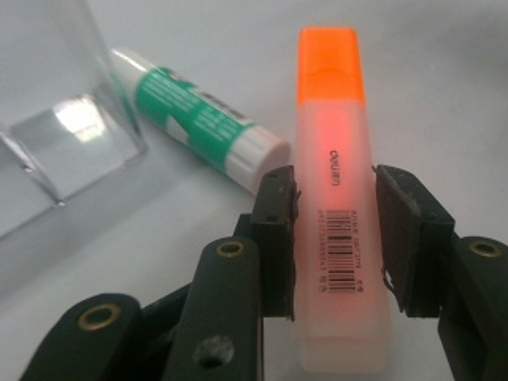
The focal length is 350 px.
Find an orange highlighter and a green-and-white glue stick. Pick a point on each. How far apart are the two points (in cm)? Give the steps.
Orange highlighter: pixel (340, 291), depth ≈ 7.8 cm
Green-and-white glue stick: pixel (237, 145), depth ≈ 13.3 cm
Difference in the image plane ≈ 5.2 cm
Depth difference = 13.3 - 7.8 = 5.5 cm
Straight-line distance = √(difference in the image plane² + depth difference²) = √(5.2² + 5.5²) = 7.6 cm
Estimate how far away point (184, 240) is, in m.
0.135
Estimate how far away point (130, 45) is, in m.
0.207
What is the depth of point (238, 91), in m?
0.187
